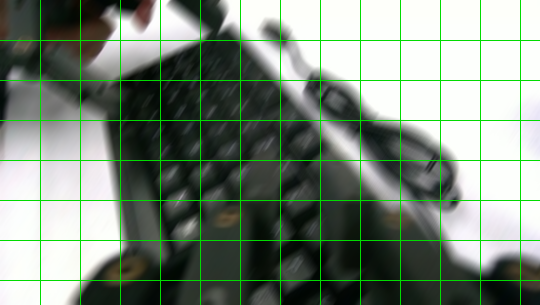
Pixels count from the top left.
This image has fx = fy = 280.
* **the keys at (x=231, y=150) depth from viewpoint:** 7 inches
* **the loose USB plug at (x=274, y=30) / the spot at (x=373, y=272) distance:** 9 inches
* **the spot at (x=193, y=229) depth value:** 6 inches
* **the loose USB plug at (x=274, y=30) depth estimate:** 10 inches
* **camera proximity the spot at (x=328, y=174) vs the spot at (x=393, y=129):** the spot at (x=328, y=174)
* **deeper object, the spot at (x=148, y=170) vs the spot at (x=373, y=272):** the spot at (x=148, y=170)
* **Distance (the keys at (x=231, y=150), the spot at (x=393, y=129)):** 4 inches
